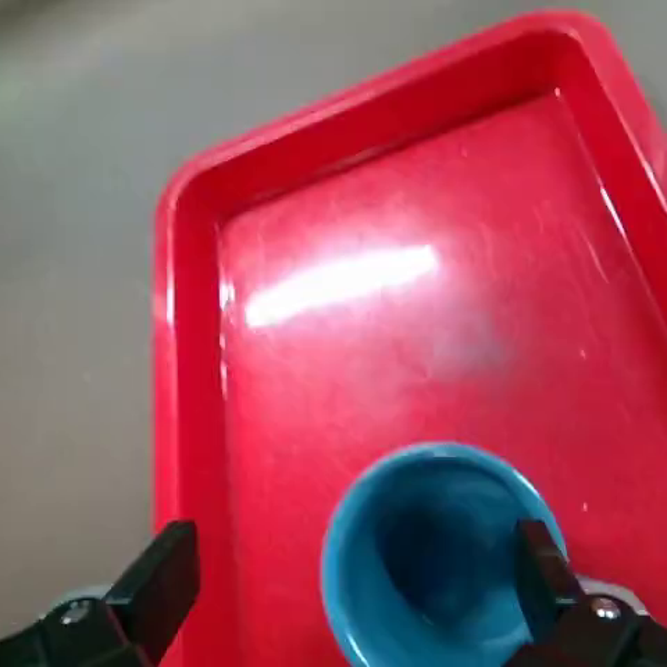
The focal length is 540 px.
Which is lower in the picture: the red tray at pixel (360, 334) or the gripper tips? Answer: The gripper tips are lower in the picture.
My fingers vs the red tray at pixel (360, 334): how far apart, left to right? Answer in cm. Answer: 0.8 cm left, approximately.
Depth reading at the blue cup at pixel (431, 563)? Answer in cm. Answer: Close to 22.0 cm.
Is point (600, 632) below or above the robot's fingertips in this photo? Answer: Point (600, 632) appears below the robot's fingertips in the photo.
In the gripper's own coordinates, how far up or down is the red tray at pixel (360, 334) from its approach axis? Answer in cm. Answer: The gripper should go 4.1 cm up.
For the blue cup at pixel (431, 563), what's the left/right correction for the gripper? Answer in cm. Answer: Should be 2.5 cm right.
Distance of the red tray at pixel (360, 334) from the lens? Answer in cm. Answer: 27.6 cm.
